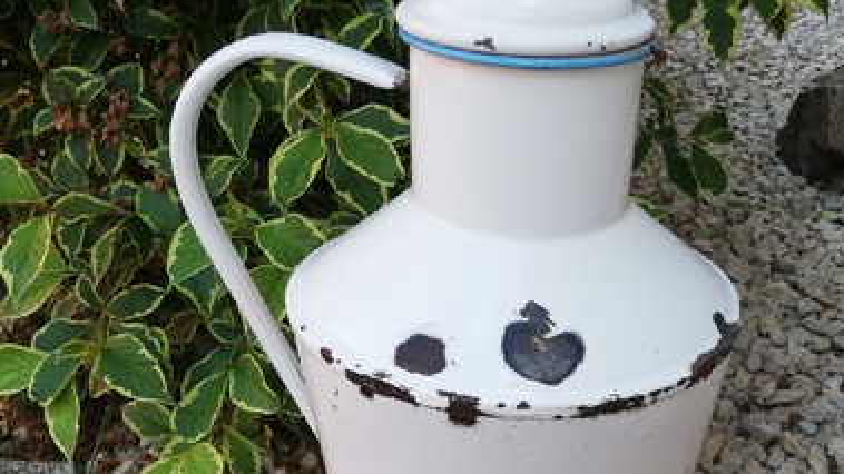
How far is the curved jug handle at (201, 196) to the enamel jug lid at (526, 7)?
Approximately 21.0 cm
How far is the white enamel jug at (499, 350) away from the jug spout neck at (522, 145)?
Approximately 10.1 cm
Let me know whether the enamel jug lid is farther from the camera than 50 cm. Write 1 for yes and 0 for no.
1
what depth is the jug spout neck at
Approximately 76.1 cm
